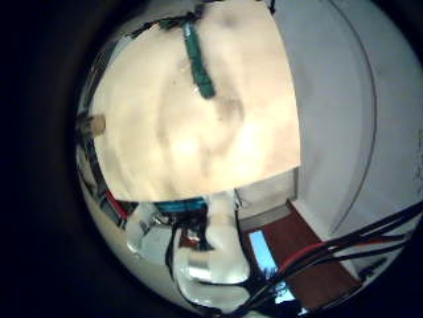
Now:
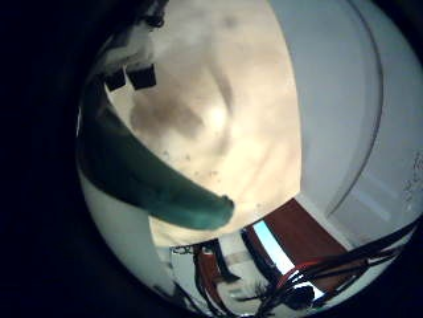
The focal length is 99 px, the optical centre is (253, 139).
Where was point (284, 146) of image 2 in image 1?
[281, 103]
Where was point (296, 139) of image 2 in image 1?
[291, 102]
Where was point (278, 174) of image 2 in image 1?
[276, 126]
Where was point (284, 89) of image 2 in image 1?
[281, 68]
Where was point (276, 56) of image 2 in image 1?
[277, 51]
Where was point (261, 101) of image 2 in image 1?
[266, 70]
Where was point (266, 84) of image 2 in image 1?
[270, 63]
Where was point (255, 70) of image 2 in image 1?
[264, 56]
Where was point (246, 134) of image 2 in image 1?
[256, 85]
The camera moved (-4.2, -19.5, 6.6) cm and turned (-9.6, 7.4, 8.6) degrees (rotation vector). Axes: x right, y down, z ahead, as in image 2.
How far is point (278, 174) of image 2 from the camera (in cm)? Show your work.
Same point in image 1: (276, 126)
Lens distortion: small
Without the rotation = (276, 126) rotated by (9.6, -7.4, -8.6) degrees = (260, 107)
Shift in y = 107 - 174 = -67 px
Pixels from centre = 107 - 139 = -32 px
Depth = (focal length · move down - pixels from centre · move ahead) / shift = (99 · (-19.5) - (-32) · 6.6) / (-67) = (-1930.5 - (-211.2)) / (-67) = -1719.3 / (-67) = 25.7 cm
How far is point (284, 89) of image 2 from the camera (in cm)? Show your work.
Same point in image 1: (281, 68)
Lens distortion: too large to triangulate
Depth by eye ≈ 17.8 cm
